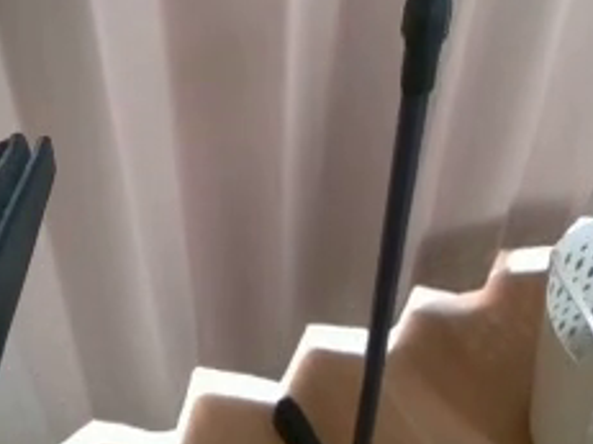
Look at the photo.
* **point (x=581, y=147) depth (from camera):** 53.4 in
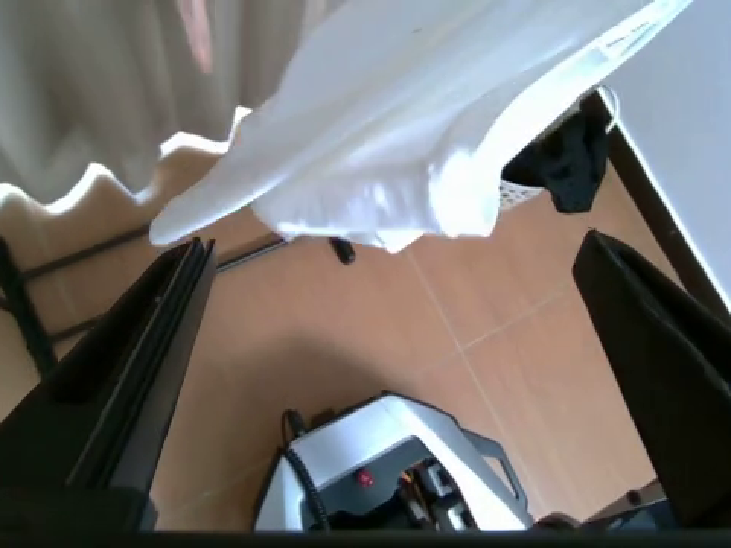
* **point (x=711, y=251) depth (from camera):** 60.1 in
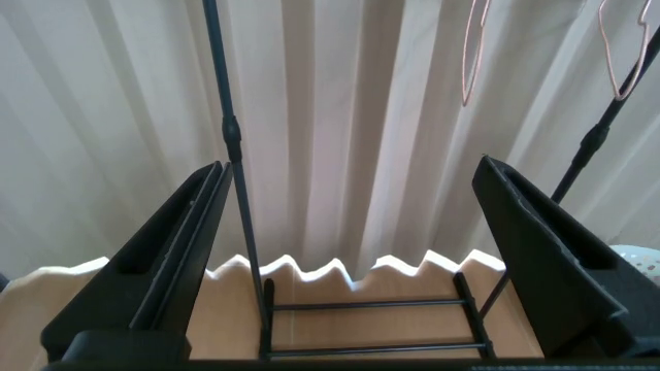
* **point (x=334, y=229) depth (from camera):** 47.9 in
